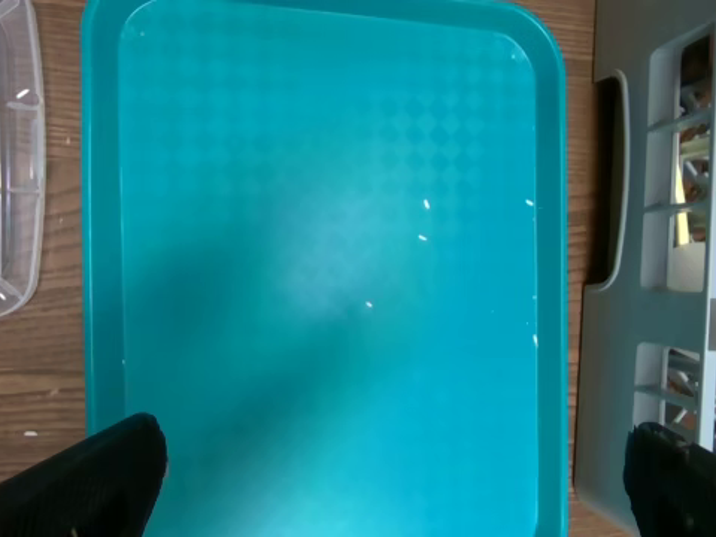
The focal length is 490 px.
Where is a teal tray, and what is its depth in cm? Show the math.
Pixel: (327, 206)
Edges: (85, 268), (566, 268)
Apparent size = 566 - 85 = 481 px
Physical size ~ 30.2 cm
Distance = focal length * physical size / apparent size = 490 * 30.2 / 481 = 30.8 cm
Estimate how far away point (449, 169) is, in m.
0.332
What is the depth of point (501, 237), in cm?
34.2
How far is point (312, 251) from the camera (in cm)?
30.9
